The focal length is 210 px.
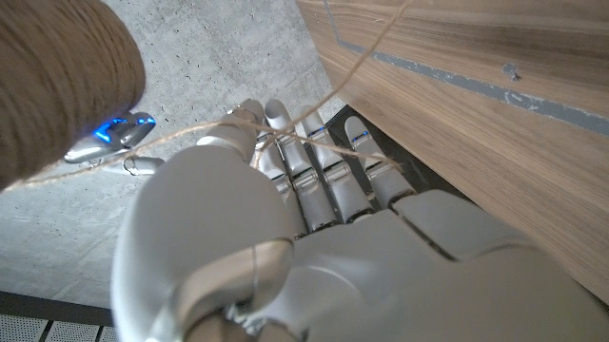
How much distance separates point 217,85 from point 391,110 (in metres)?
0.56

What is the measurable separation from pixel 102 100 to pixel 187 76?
2.240ft

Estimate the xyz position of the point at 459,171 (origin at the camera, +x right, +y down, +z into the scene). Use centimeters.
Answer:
(31.2, -1.0, 41.5)

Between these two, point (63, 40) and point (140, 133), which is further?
point (140, 133)

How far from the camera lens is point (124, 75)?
11.2 centimetres

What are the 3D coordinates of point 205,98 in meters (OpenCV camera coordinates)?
(-0.325, -0.247, 0.726)

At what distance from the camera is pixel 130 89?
11.9 centimetres

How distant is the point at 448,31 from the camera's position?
262 millimetres

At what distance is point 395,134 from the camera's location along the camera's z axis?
579mm

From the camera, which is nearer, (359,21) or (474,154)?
(474,154)

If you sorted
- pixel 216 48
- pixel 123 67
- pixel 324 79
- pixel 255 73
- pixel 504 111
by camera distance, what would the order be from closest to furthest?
pixel 123 67 → pixel 504 111 → pixel 216 48 → pixel 255 73 → pixel 324 79

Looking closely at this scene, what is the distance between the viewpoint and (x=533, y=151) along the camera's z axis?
255mm

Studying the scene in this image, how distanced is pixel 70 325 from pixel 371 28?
1614 mm

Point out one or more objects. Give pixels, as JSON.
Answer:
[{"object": "strand", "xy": [177, 135]}]

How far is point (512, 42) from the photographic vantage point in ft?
0.68

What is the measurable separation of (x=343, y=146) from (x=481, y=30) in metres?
0.52

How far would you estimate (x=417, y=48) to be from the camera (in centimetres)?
32.4

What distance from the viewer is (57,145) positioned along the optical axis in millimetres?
85
